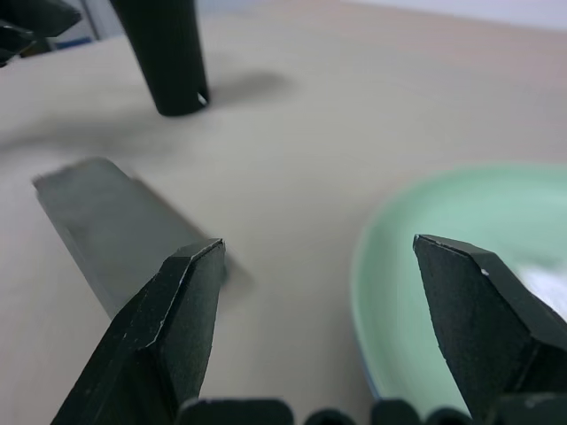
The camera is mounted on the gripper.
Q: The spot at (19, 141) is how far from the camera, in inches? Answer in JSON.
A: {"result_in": 14}
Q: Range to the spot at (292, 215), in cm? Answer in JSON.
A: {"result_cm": 23}
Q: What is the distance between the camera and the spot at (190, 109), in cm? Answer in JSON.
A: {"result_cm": 34}
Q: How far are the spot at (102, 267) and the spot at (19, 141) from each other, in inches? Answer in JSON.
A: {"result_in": 10}
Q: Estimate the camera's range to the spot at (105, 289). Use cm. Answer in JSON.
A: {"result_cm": 17}
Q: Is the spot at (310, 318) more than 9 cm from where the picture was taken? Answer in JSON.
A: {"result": true}
